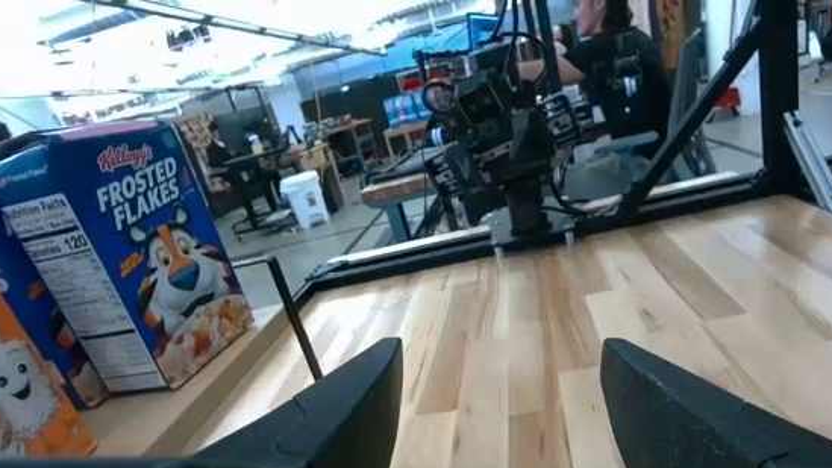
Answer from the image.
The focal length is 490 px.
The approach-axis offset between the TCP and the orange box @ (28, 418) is 5.0 cm.
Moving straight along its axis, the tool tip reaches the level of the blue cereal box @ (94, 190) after 11.4 cm.
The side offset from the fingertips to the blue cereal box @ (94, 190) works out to 17.1 cm left.
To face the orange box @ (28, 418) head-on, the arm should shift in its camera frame down.
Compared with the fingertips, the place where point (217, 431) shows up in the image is lower.
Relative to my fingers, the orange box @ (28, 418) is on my left.
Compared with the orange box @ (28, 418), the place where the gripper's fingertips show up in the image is higher.
